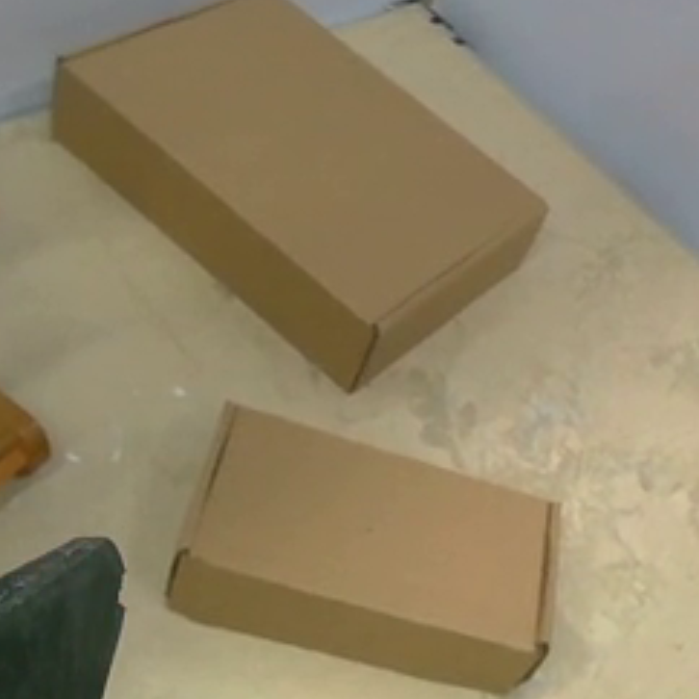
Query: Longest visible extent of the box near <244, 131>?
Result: 26.7 cm
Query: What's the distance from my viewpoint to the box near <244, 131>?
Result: 68.7 cm
